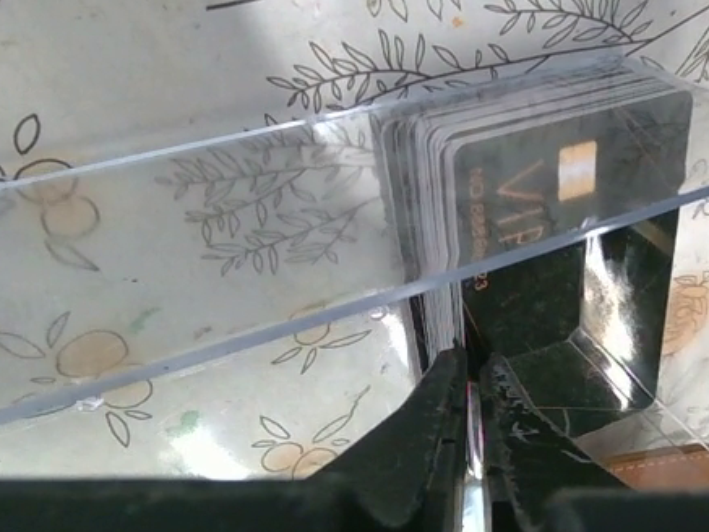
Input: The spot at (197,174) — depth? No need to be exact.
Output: 13 centimeters
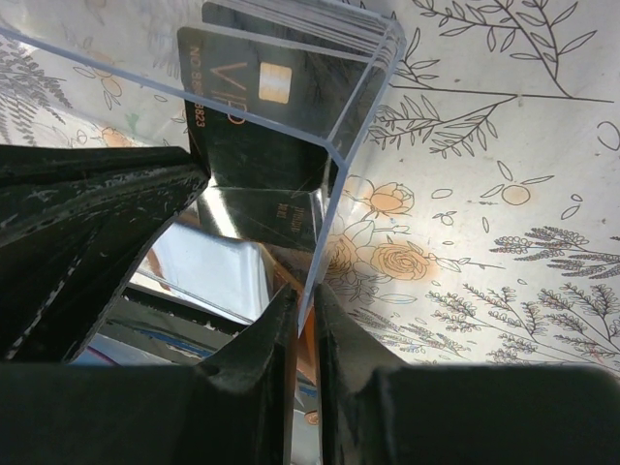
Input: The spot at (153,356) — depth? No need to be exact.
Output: 48 centimeters
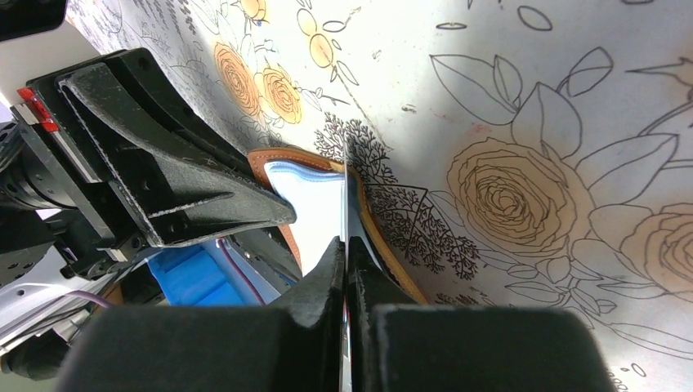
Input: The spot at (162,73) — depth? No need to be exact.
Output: 19 centimeters
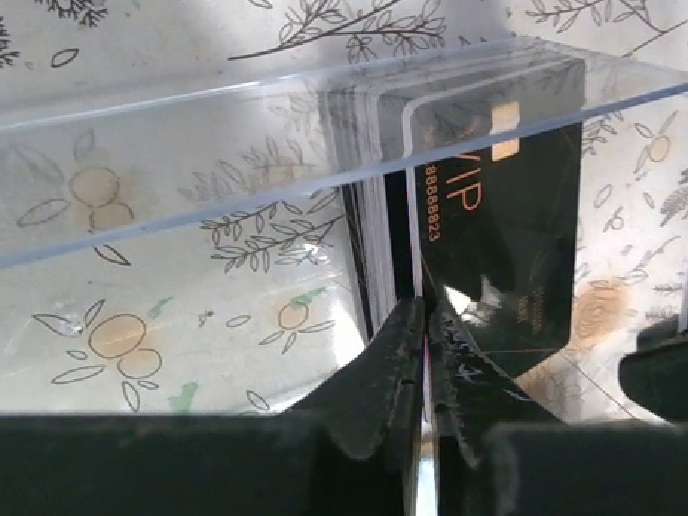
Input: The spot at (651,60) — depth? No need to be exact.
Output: 18 centimeters
